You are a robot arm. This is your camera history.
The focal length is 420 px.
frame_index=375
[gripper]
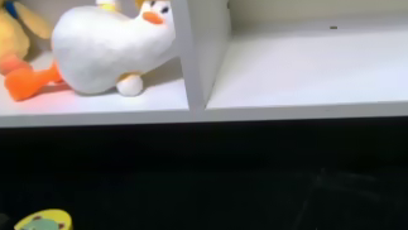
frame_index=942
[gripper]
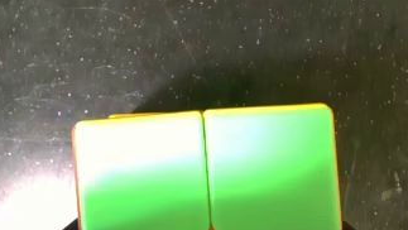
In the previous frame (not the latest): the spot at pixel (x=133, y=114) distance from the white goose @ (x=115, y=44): 0.062 metres
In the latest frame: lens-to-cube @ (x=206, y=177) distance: 0.081 metres
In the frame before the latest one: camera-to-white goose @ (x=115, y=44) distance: 0.348 metres
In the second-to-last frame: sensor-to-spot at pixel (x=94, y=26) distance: 0.350 metres
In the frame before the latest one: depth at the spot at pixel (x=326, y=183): 0.358 metres
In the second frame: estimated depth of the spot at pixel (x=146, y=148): 0.081 metres
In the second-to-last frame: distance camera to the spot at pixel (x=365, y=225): 0.313 metres
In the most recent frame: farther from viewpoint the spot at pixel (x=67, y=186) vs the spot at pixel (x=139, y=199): The spot at pixel (x=67, y=186)
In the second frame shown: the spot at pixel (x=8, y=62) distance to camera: 0.131 metres
